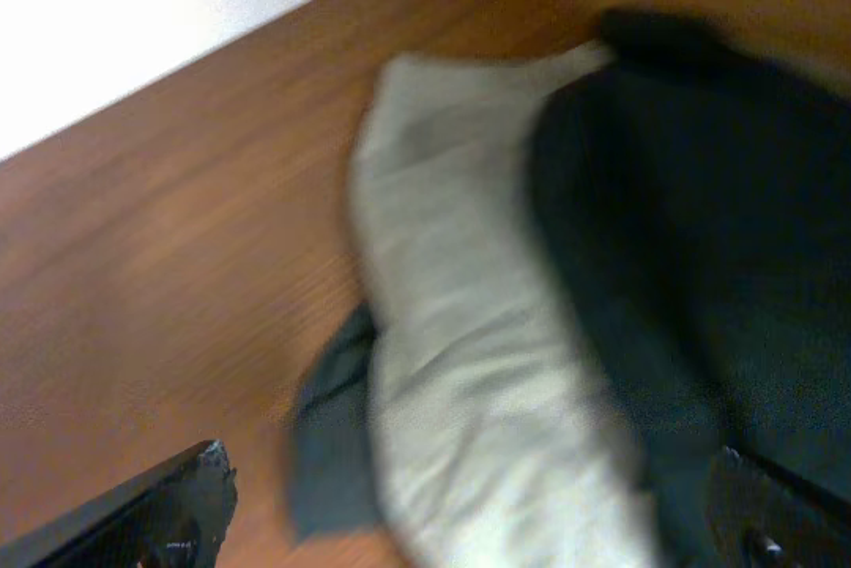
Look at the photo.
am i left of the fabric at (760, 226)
yes
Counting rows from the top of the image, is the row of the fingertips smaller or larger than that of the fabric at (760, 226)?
larger
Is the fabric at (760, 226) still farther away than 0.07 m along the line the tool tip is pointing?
yes
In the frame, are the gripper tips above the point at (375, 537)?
yes
